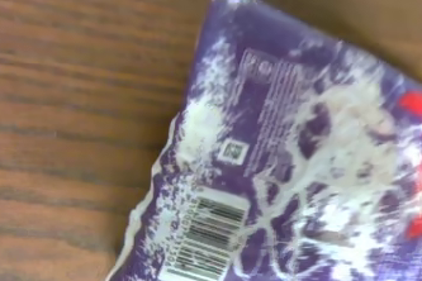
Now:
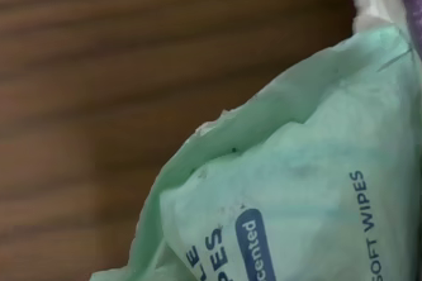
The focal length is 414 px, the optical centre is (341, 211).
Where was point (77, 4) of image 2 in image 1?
[39, 71]
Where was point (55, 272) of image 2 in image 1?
out of view
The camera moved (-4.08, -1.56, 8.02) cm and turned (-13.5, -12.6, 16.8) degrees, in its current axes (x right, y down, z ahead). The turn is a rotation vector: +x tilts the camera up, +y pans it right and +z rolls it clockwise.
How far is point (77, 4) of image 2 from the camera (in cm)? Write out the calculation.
Same point in image 1: (39, 71)
Lens distortion: too large to triangulate
Depth by eye ≈ 9.3 cm
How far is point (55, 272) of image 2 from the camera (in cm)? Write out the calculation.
Same point in image 1: out of view, so can't triangulate
Depth by eye ≈ 9.9 cm
